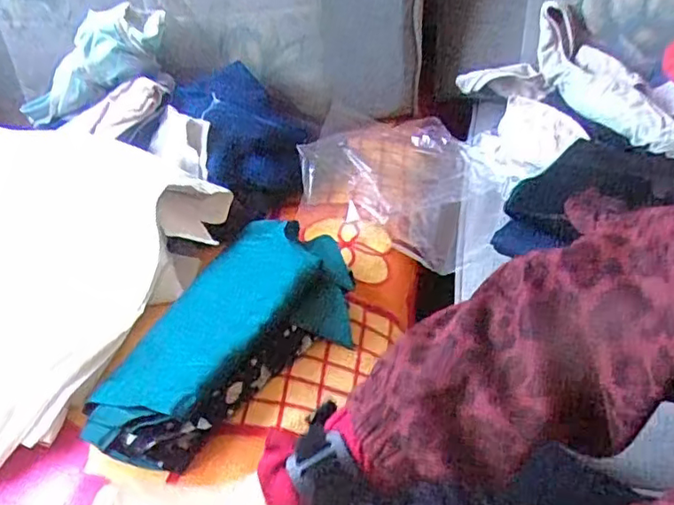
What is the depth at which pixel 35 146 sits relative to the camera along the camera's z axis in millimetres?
735

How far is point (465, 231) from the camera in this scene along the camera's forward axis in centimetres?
75.2

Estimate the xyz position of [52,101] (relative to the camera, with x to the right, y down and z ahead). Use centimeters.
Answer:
(-40.2, -21.4, 82.9)

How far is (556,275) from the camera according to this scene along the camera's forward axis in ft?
0.998

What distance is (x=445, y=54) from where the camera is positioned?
954mm

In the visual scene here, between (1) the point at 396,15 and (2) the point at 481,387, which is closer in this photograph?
(2) the point at 481,387

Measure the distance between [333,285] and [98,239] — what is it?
0.943 feet

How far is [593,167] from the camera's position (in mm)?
668

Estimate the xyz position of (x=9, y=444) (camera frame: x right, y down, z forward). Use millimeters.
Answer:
(-280, 164, 495)

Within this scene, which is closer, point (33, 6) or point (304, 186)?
point (304, 186)

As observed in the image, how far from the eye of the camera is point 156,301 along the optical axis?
0.654m

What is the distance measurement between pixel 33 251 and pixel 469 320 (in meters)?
0.567

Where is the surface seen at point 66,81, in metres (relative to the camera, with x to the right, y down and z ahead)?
(-0.372, -0.235, 0.805)

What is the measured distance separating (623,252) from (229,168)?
55.8cm

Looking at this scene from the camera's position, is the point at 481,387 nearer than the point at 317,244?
Yes

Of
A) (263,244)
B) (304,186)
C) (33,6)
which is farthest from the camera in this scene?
(33,6)

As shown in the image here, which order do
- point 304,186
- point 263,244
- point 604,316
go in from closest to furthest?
point 604,316, point 263,244, point 304,186

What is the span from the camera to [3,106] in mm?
993

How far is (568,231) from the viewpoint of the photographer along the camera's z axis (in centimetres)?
62.2

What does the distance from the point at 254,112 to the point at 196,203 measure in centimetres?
17.2

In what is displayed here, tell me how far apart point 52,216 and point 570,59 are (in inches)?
28.14

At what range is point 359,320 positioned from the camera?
629mm

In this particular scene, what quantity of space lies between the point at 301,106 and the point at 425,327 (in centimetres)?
65.3
